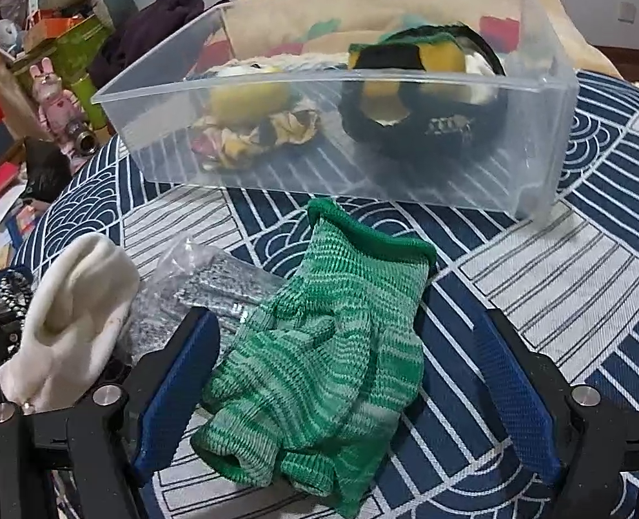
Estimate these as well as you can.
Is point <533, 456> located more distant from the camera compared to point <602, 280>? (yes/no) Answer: no
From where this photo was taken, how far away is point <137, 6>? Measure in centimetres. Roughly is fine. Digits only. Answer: 142
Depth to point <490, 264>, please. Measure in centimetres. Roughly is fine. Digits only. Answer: 16
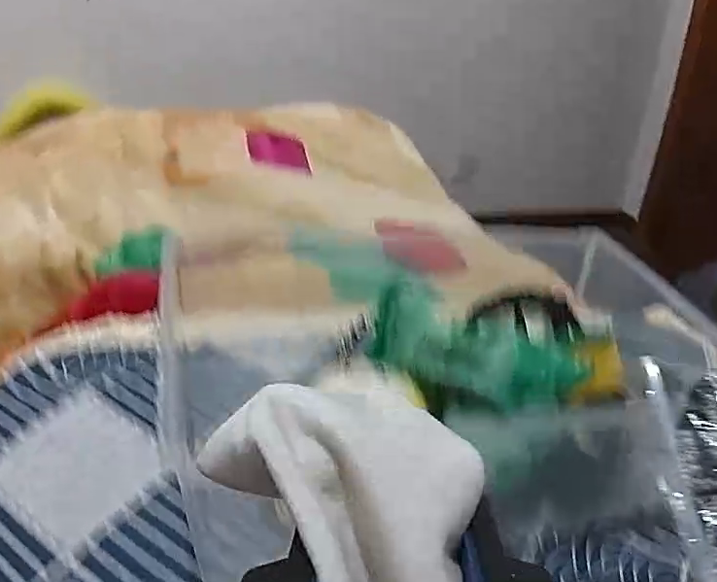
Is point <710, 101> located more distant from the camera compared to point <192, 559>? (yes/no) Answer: yes
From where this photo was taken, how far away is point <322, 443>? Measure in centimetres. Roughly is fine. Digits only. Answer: 10
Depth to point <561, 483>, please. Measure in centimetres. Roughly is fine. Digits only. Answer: 21
